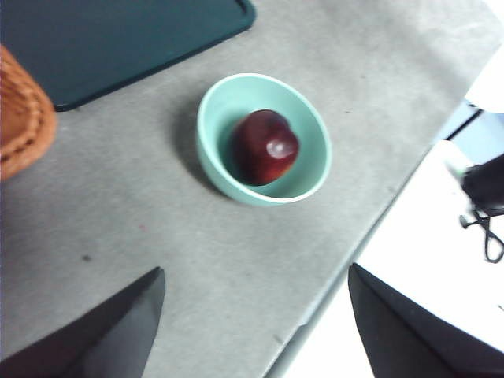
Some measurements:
Operator: Which side of the frame, right or left, is free of the dark tray seen at (84, 49)?
Robot: right
Operator: If you covered the half of the photo that doesn't show the part of the brown woven wicker basket seen at (28, 117), which half would stay visible, right or left?
Robot: left
